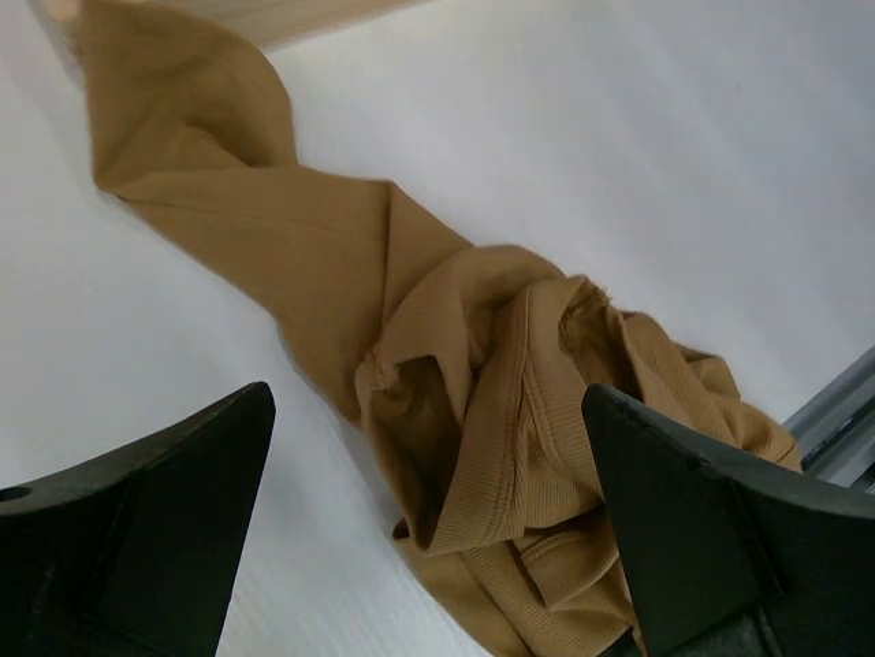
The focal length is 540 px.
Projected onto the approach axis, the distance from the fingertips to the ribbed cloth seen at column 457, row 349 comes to 45 mm.
